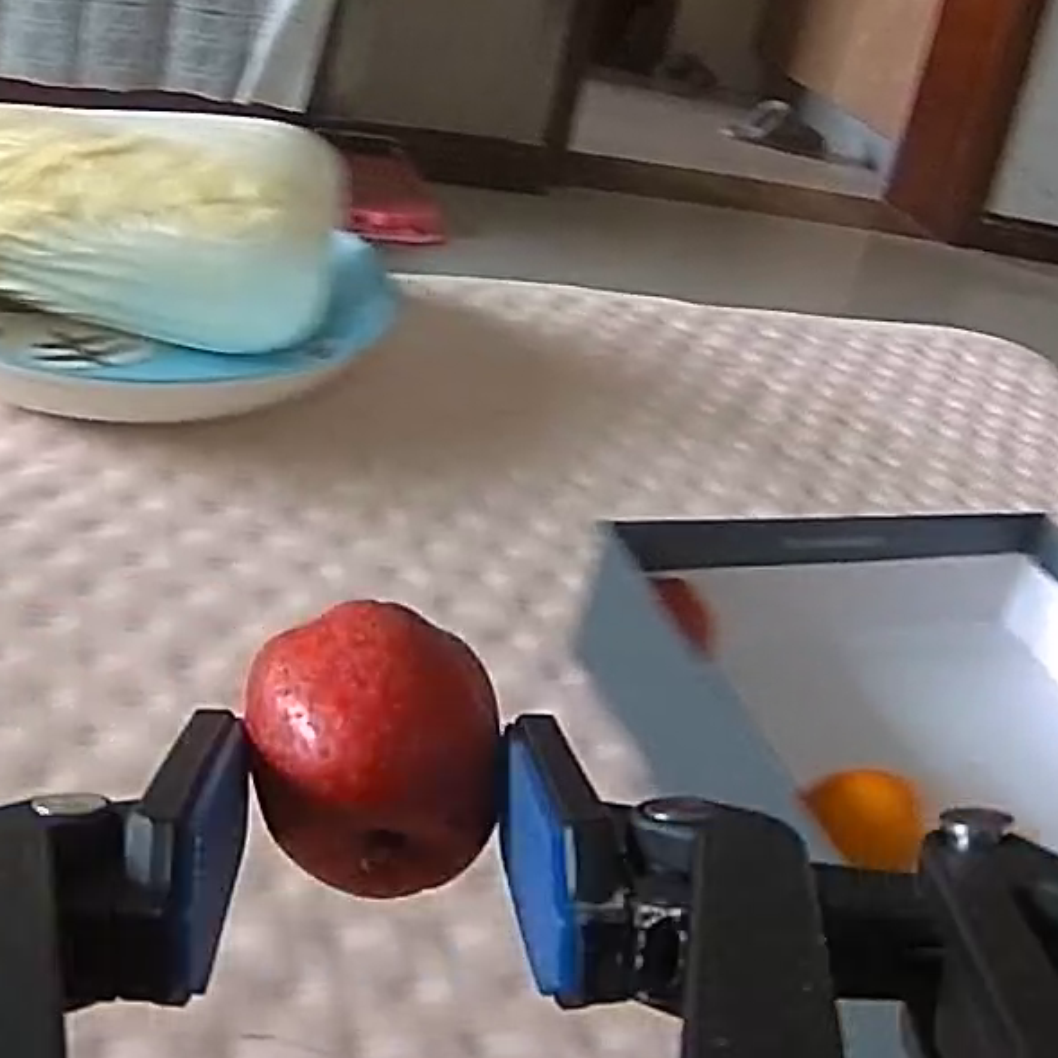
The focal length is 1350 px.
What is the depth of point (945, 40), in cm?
259.6
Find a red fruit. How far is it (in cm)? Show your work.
Position in the image: (374, 721)
Edges: (352, 602), (399, 895)
Apparent size = sqrt((399 - 352)^2 + (895 - 602)^2) = 297 px
True size ≈ 3.5 cm
Distance from the camera = focal length * true size / apparent size = 1350 * 3.5 / 297 = 15.9 cm
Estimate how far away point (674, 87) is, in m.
3.41
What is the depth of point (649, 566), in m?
0.36
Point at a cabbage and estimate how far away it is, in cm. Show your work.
Position in the image: (175, 227)
Edges: (62, 313), (83, 111)
Apparent size = sqrt((83 - 62)^2 + (313 - 111)^2) = 203 px
True size ≈ 7.2 cm
Distance from the camera = focal length * true size / apparent size = 1350 * 7.2 / 203 = 47.9 cm
